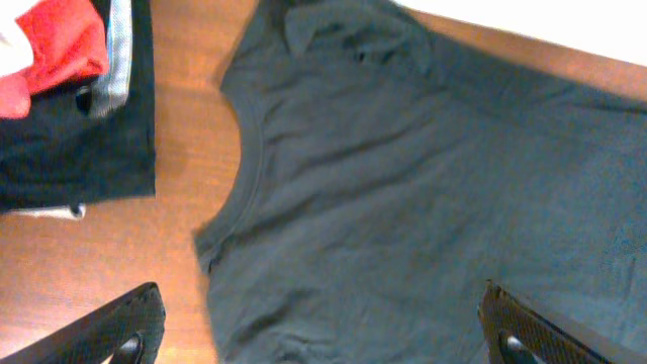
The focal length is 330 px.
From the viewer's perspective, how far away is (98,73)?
0.947ft

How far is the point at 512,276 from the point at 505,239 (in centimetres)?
5.0

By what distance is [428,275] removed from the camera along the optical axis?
406 mm

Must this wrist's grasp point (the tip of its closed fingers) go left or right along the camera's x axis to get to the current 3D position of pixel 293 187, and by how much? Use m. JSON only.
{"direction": "left", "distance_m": 0.035}

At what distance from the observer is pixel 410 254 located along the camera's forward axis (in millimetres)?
403

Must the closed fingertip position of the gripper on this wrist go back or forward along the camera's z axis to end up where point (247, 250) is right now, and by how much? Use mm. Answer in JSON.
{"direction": "forward", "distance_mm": 270}

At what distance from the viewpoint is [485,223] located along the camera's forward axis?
16.67 inches

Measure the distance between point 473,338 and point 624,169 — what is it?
1.083 ft

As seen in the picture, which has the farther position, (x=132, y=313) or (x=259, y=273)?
(x=259, y=273)

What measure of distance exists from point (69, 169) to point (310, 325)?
29.1 cm

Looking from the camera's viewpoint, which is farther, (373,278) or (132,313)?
(373,278)

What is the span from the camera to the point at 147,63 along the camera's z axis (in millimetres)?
345

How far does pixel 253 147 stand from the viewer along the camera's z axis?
1.217ft

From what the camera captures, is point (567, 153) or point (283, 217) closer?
point (283, 217)

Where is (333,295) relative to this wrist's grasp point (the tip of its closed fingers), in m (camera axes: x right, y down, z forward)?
(0.011, 0.098, 0.287)

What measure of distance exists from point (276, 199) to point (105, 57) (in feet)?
0.689

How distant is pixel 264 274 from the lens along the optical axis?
368 mm

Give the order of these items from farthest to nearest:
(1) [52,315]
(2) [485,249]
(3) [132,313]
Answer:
1. (2) [485,249]
2. (1) [52,315]
3. (3) [132,313]

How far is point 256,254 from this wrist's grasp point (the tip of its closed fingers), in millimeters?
286

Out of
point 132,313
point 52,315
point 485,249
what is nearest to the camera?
point 132,313

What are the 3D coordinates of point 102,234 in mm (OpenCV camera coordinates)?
(-230, 53, 337)

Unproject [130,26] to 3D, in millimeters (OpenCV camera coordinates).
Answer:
(-193, -155, 323)

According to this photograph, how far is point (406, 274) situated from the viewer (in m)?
0.401

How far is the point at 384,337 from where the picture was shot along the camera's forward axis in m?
0.391

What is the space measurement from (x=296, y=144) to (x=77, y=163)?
214mm

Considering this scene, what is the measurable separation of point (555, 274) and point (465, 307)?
0.465 feet

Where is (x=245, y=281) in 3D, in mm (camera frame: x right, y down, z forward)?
(-88, 109, 364)
